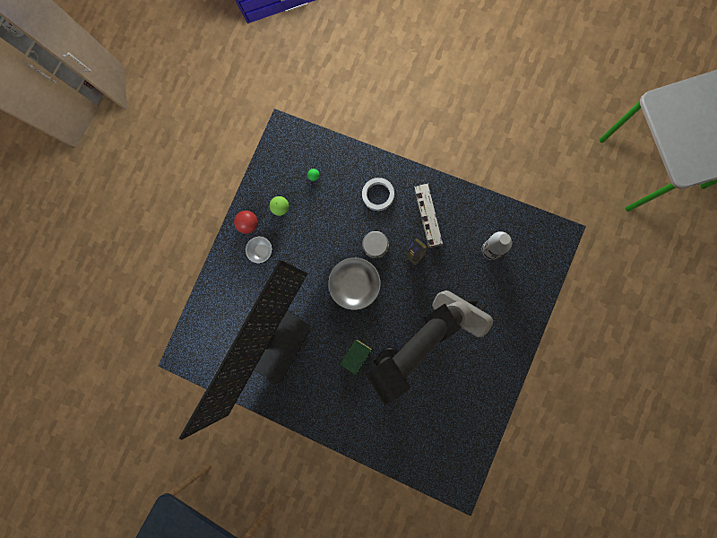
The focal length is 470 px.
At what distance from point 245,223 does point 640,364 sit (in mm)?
2000

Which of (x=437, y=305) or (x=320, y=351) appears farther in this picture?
(x=320, y=351)

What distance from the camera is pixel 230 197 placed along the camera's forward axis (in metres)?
2.604

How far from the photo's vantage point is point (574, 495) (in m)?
2.257

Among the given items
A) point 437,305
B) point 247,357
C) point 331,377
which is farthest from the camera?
point 331,377

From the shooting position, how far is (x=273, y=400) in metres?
1.519

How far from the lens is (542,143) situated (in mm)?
2464

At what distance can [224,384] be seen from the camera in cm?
124.2

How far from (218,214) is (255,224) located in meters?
1.149

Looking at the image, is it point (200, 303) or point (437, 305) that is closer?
point (437, 305)

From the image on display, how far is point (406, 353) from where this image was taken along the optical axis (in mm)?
889

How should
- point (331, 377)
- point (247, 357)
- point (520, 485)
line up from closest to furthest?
point (247, 357)
point (331, 377)
point (520, 485)

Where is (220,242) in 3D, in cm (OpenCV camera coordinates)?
(-47.0, -9.0, 159.8)

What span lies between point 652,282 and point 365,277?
1.641 metres

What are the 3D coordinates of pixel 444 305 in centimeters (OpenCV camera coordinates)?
(18.6, 7.8, 101.3)

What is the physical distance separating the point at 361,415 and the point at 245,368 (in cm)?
40.4

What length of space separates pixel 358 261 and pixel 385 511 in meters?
1.482

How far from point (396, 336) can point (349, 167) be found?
584 millimetres

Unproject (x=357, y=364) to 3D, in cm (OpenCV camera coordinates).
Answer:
(-0.4, 29.9, 147.3)

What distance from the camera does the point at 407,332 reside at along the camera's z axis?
59.10 inches

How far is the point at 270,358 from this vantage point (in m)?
1.526

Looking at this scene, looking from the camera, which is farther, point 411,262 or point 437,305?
point 411,262

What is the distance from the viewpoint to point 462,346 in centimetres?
147.9
